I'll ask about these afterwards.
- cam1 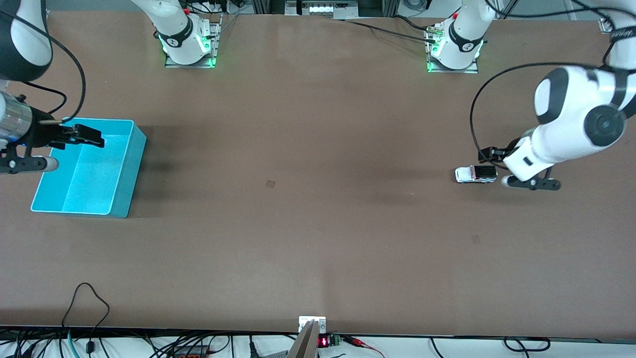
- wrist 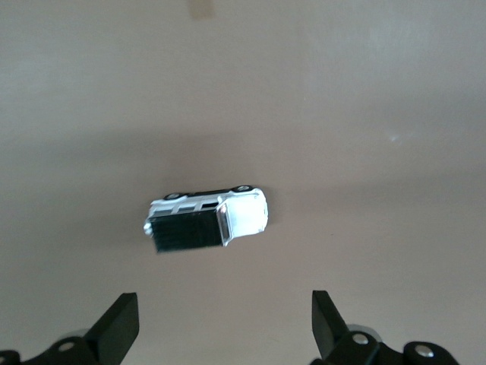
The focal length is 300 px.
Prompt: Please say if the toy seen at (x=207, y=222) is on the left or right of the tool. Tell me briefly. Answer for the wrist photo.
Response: Going by the photo, left.

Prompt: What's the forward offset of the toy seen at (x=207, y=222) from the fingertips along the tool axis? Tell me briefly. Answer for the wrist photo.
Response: Roughly 11.9 cm ahead of the tips.

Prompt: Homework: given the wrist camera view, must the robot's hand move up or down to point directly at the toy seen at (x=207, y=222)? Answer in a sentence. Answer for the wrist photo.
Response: Head up to aim at the toy seen at (x=207, y=222).

